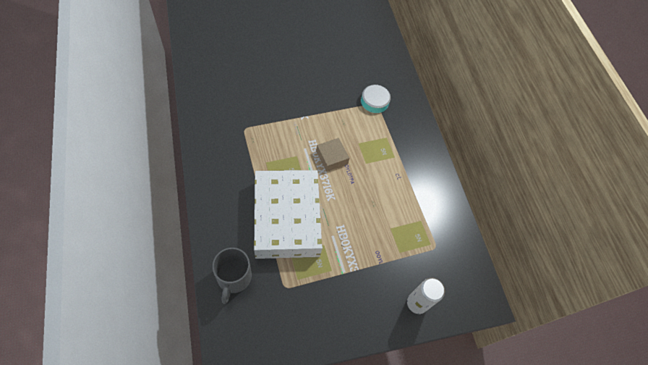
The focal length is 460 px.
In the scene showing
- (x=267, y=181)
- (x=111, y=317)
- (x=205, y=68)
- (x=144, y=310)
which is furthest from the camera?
(x=205, y=68)

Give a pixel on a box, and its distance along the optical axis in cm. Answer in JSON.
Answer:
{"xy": [287, 214], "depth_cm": 113.1}

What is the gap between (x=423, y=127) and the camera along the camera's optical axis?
1370mm

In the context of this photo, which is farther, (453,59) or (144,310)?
(453,59)

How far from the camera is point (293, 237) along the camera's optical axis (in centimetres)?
110.5

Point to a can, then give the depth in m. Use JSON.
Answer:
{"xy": [426, 295], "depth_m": 0.997}

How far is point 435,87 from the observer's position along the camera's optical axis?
171.9 cm

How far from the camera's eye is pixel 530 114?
47.15 inches

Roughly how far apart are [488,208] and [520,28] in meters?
0.56

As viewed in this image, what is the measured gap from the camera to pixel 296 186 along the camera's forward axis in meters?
1.17

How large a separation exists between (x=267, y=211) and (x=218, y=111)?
1.250 ft

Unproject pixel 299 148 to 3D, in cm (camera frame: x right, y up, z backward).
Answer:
(-7.0, 9.7, -129.8)

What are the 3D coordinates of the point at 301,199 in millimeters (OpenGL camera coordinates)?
(-55, -43, -1154)

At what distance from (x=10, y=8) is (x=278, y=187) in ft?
6.60

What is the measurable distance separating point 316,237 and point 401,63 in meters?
0.69

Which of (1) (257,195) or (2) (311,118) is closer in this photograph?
(1) (257,195)

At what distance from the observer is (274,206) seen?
113.8cm

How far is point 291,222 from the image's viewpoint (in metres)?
1.12

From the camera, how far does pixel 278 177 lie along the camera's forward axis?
3.862 feet

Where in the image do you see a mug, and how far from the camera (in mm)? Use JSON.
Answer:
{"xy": [231, 271], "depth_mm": 1116}
